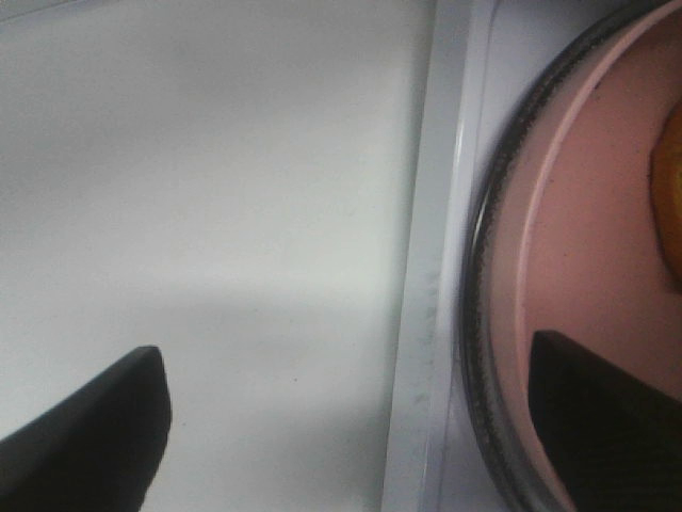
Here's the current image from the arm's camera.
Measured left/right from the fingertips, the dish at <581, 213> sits 88 millimeters right.
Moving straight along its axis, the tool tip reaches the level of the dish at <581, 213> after 80 millimeters.
